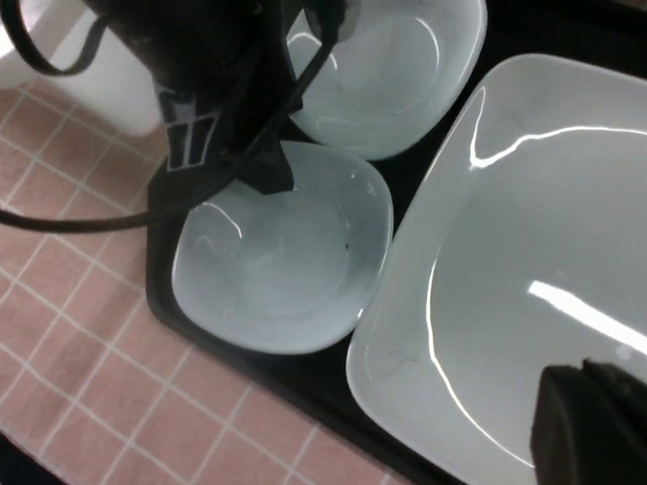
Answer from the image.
The additional distance from the camera to the surface at [476, 172], beyond the surface at [602, 406], is 275 millimetres.
In this image, the depth of the surface at [546, 247] is roughly 342 millimetres.
Of the surface at [290, 142] and the surface at [548, 309], the lower depth value goes to the surface at [548, 309].
